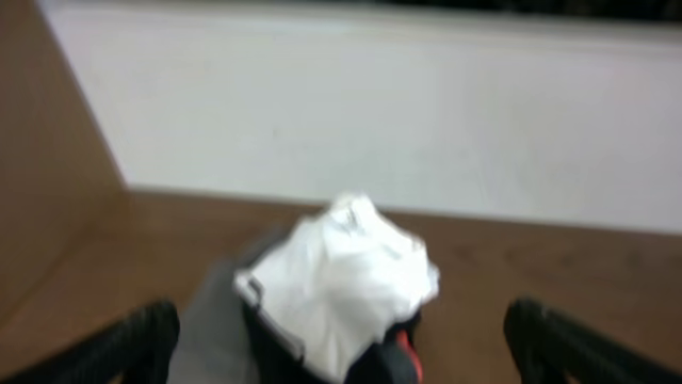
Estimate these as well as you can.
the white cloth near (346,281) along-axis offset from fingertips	235 mm
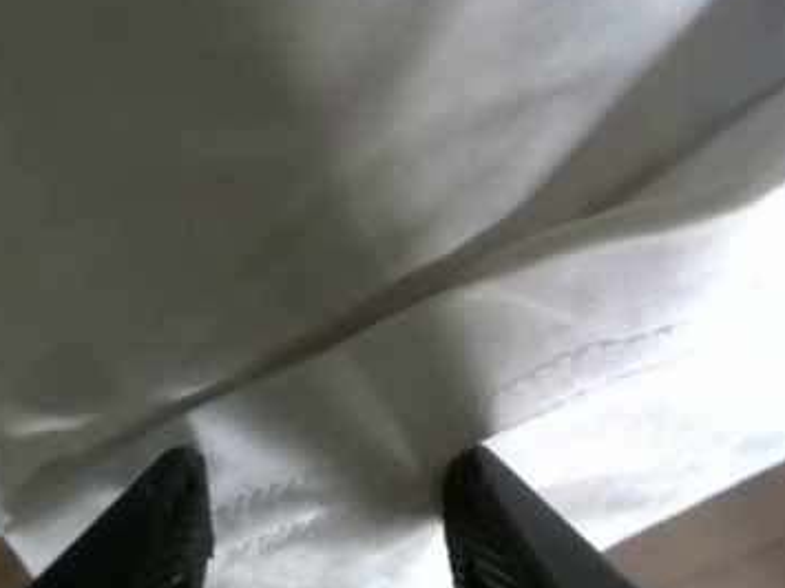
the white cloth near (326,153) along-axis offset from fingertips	14 mm
